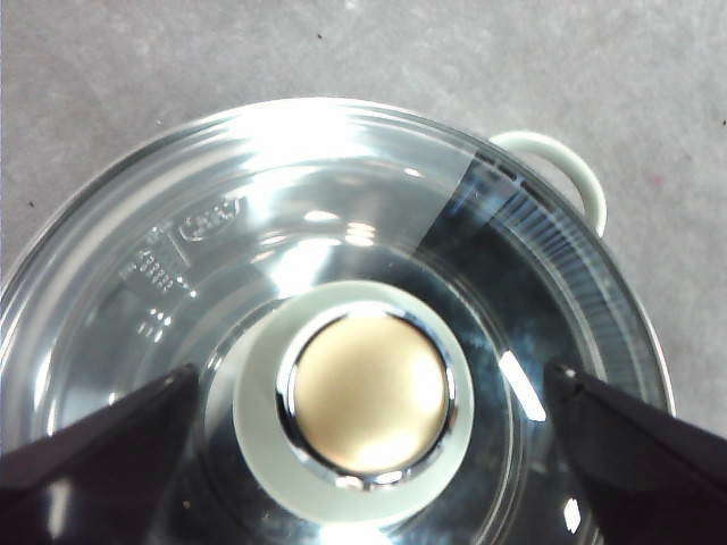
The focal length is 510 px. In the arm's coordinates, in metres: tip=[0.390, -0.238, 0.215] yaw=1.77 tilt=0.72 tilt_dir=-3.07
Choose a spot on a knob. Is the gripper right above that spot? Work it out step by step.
Knob: at (367, 396)
Spot straight below the gripper: (373, 399)
Offset right in the picture ≈ -0.001 m
Offset up in the picture ≈ 0.000 m
Picture right, in the arm's axes = (cos(yaw), sin(yaw)) = (cos(1.77), sin(1.77)) = (-0.198, 0.980)
Picture up, in the arm's axes = (-sin(yaw), cos(yaw)) = (-0.980, -0.198)
Move = offset right × picture right + offset up × picture up = -0.001 × (-0.198, 0.980) + 0.000 × (-0.980, -0.198) = (0.000, -0.001) m
Goal = tip + move = (0.390, -0.238) + (0.000, -0.001) = (0.390, -0.239) m
Distance to move = √(0.000² + (-0.001)²) = 0.001 m
Lined up (within 0.02 m)? 0.001 < 0.02, so yes
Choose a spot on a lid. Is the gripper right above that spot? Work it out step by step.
Lid: at (341, 183)
Spot straight below the gripper: (373, 399)
Offset right in the picture ≈ -0.006 m
Offset up in the picture ≈ 0.098 m
Picture right, in the arm's axes = (cos(yaw), sin(yaw)) = (cos(1.77), sin(1.77)) = (-0.198, 0.980)
Picture up, in the arm's axes = (-sin(yaw), cos(yaw)) = (-0.980, -0.198)
Move = offset right × picture right + offset up × picture up = -0.006 × (-0.198, 0.980) + 0.098 × (-0.980, -0.198) = (-0.095, -0.025) m
Goal = tip + move = (0.390, -0.238) + (-0.095, -0.025) = (0.295, -0.263) m
Distance to move = √((-0.095)² + (-0.025)²) = 0.098 m
Lined up (within 0.02 m)? 0.098 ≥ 0.02, so no
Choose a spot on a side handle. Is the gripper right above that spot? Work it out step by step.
Side handle: at (576, 166)
Spot straight below the gripper: (373, 399)
Offset right in the picture ≈ 0.100 m
Offset up in the picture ≈ 0.109 m
Picture right, in the arm's axes = (cos(yaw), sin(yaw)) = (cos(1.77), sin(1.77)) = (-0.198, 0.980)
Picture up, in the arm's axes = (-sin(yaw), cos(yaw)) = (-0.980, -0.198)
Move = offset right × picture right + offset up × picture up = 0.100 × (-0.198, 0.980) + 0.109 × (-0.980, -0.198) = (-0.127, 0.076) m
Goal = tip + move = (0.390, -0.238) + (-0.127, 0.076) = (0.263, -0.162) m
Distance to move = √((-0.127)² + 0.076²) = 0.148 m
Lined up (within 0.02 m)? 0.148 ≥ 0.02, so no
